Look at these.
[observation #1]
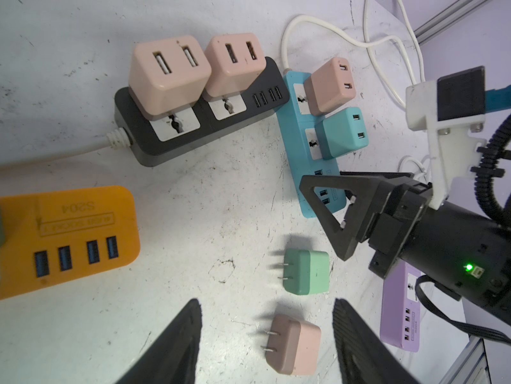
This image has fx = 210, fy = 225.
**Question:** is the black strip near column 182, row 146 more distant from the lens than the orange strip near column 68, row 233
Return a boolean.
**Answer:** True

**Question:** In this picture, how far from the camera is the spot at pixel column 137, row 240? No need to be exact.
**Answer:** 0.15 m.

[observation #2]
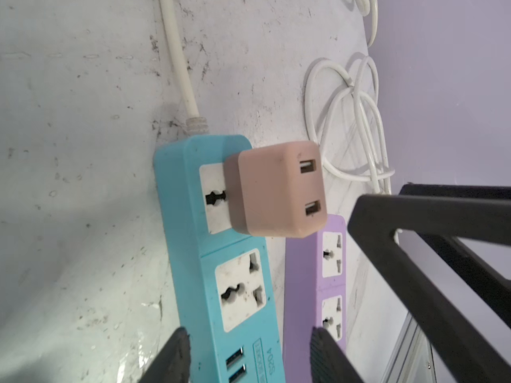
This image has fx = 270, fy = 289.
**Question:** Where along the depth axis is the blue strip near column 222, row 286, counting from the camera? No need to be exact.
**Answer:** 0.14 m.

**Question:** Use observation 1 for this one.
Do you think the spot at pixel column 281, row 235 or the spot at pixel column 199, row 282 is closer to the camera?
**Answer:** The spot at pixel column 199, row 282.

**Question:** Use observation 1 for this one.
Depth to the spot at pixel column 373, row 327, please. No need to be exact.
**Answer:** 0.30 m.

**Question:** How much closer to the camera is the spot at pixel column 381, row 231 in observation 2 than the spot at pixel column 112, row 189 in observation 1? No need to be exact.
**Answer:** 0.05 m.

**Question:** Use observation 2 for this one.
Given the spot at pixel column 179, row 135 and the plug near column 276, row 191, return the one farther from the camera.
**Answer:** The spot at pixel column 179, row 135.

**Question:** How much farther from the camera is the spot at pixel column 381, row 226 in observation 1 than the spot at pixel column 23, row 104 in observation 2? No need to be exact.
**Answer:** 0.04 m.

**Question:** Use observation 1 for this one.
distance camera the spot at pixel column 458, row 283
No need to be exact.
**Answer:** 0.14 m.

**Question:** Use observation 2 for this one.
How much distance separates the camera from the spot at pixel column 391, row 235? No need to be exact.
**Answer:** 0.09 m.

